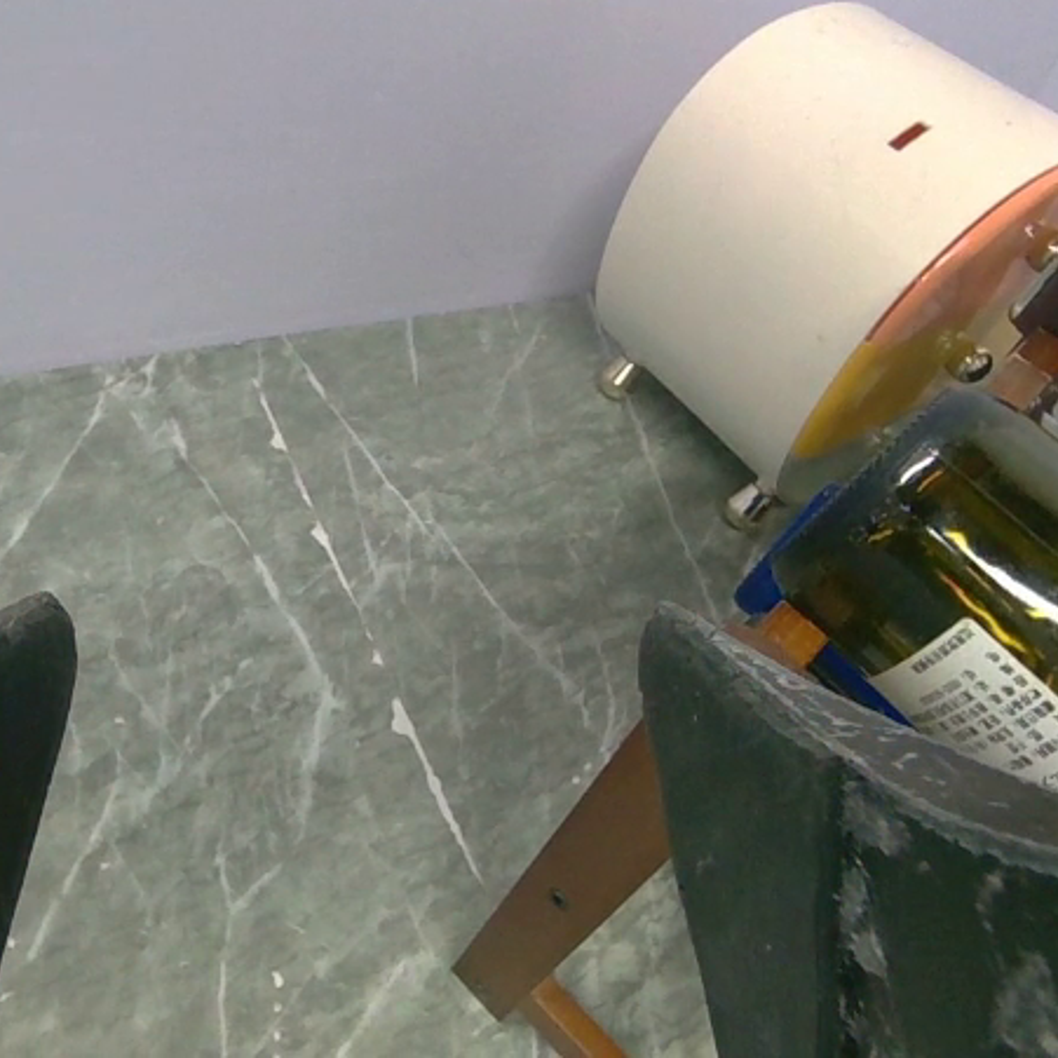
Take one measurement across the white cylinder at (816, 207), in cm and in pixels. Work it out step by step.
Physical size ≈ 17.7 cm
Edge pixels: (689, 93), (942, 320)
Apparent size = sqrt((942 - 689)^2 + (320 - 93)^2) = 340 px
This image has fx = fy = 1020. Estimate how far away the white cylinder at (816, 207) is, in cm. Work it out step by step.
Depth = focal length * physical size / apparent size = 1020 * 17.7 / 340 = 53.1 cm
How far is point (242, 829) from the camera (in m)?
0.459
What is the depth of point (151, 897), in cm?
43.4
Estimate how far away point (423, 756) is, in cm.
49.9
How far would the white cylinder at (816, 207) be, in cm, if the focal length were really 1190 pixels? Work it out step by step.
Depth = focal length * physical size / apparent size = 1190 * 17.7 / 340 = 62.0 cm
